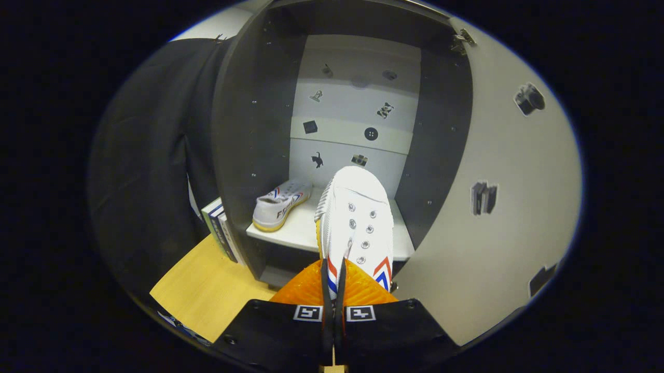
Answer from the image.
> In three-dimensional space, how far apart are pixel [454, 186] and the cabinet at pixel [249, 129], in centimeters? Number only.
35.4
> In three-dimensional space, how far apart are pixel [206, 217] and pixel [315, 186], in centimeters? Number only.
39.4
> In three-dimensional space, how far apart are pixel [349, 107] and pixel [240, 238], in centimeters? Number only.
46.8
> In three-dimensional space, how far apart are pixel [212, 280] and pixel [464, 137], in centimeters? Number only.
80.1
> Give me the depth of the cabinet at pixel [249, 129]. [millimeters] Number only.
258
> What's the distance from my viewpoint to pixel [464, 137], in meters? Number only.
0.183
